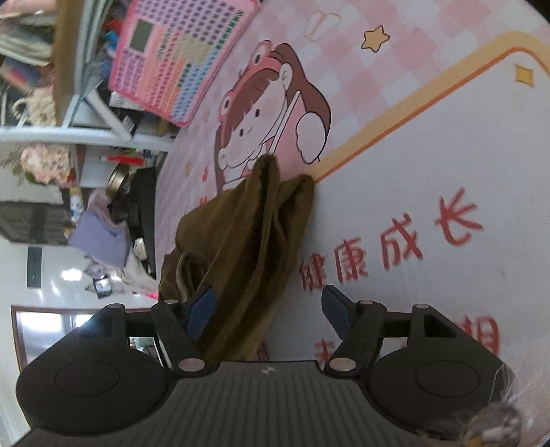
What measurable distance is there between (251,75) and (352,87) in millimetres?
175

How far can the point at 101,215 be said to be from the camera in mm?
702

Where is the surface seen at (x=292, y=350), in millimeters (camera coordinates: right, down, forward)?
(22, 103, 200)

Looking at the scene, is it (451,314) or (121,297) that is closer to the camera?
(451,314)

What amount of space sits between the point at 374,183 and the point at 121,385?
0.513 ft

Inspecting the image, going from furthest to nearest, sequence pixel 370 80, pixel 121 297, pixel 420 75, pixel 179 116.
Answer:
1. pixel 121 297
2. pixel 179 116
3. pixel 370 80
4. pixel 420 75

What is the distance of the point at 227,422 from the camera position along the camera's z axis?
0.127ft

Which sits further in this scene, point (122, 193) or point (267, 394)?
point (122, 193)

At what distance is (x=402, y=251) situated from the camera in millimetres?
129

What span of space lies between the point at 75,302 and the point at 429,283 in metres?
2.916

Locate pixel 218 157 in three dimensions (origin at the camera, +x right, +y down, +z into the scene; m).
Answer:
(-0.068, -0.100, 0.346)

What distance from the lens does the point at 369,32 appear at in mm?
139

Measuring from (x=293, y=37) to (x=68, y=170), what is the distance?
0.728 metres

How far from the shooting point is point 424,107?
0.114m

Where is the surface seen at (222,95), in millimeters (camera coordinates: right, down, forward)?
(-69, -206, 354)

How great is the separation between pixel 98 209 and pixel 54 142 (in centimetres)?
27.7

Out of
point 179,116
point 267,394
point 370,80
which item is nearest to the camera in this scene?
point 267,394

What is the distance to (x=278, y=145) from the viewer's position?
229mm

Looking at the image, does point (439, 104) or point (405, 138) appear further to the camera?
point (405, 138)

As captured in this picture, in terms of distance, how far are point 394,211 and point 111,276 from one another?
2.809 metres

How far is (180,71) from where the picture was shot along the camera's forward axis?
385 millimetres

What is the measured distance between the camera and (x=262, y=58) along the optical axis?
0.264 metres

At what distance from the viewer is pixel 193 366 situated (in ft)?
0.181
